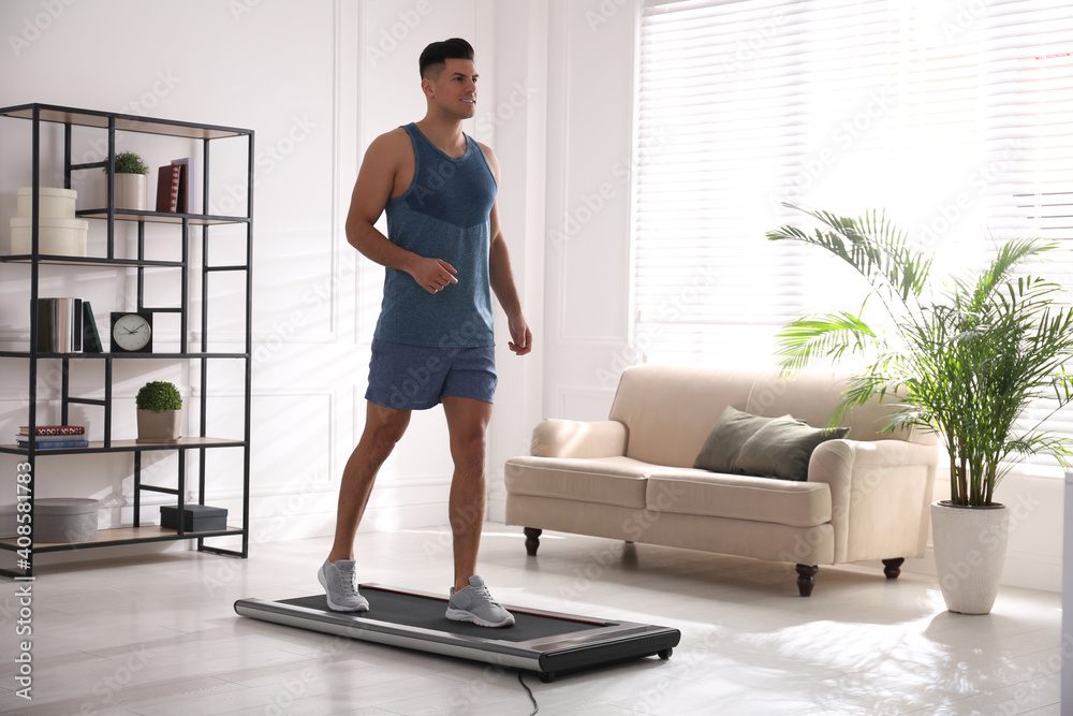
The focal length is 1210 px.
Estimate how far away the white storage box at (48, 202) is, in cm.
487.5
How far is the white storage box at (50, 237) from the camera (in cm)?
485.2
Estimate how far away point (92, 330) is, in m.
5.000
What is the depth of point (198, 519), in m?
5.316
